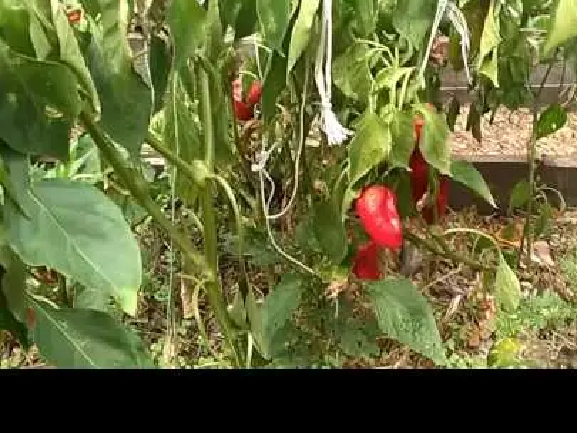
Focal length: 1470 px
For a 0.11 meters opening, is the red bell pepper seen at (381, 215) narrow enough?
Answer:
yes
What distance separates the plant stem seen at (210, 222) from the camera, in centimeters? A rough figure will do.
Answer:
It's 193 centimeters away.
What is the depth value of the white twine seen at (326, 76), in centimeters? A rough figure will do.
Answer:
The depth is 177 centimeters.
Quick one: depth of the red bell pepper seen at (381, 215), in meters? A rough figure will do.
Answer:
It's roughly 1.89 meters from the lens.
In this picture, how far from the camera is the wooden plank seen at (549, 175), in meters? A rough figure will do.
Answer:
I'd estimate 3.38 meters.
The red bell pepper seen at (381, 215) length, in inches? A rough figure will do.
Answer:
Estimated 3 inches.
